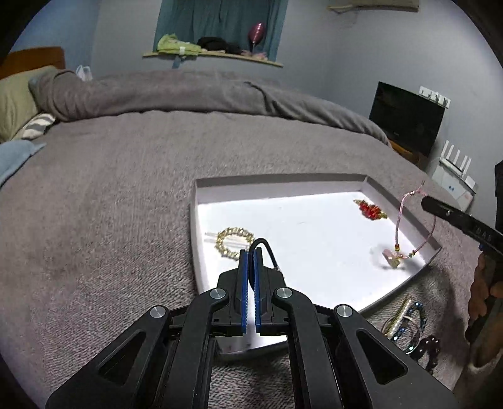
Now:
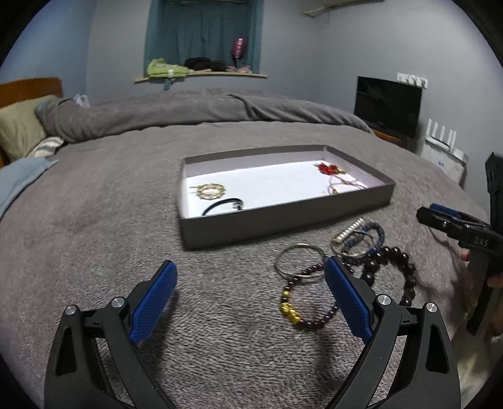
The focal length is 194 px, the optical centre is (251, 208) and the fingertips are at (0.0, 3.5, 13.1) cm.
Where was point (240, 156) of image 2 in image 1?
[268, 183]
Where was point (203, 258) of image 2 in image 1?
[244, 380]
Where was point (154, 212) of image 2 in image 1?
[156, 277]
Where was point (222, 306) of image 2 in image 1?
out of view
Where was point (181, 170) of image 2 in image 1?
[192, 197]
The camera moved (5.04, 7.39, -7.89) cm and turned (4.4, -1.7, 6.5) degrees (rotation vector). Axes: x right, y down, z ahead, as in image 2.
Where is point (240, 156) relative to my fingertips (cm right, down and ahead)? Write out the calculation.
Same point in image 1: (268, 183)
Lens distortion: small
Corrected for the turn = (268, 183) rotated by (-4.4, 1.7, -6.5) degrees = (272, 196)
Parallax in y = 196 - 156 = 40 px
Pixels from centre = 196 - 208 = -12 px
Depth = (focal length * move down - pixels from centre * move ahead) / parallax = (194 * 7.39 - (-12) * (-7.89)) / 40 = (1433.66 - 94.68) / 40 = 1338.98 / 40 = 33.5 cm
Right of the camera = (x - centre x) * depth / focal length = (240 - 251) * 33.5 / 194 = -1.9 cm
Down from the camera = (y - centre y) * depth / focal length = (156 - 208) * 33.5 / 194 = -9.0 cm
Offset = (right, down, depth) - fingertips = (-1.9, -9.0, 33.5) - (0.0, 3.5, 13.1) = (-1.9, -12.5, 20.4) cm
Between the fingers? no
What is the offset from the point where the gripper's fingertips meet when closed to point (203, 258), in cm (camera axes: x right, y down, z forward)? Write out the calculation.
Same point in image 1: (244, 380)
Lens distortion: too large to triangulate
Estimated depth ~ 16.0 cm
Right of the camera ~ -4.1 cm
Down from the camera ~ 4.3 cm
Offset = (right, down, depth) - fingertips = (-4.1, 4.3, 16.0) - (0.0, 3.5, 13.1) = (-4.1, 0.8, 2.9) cm
Between the fingers? no
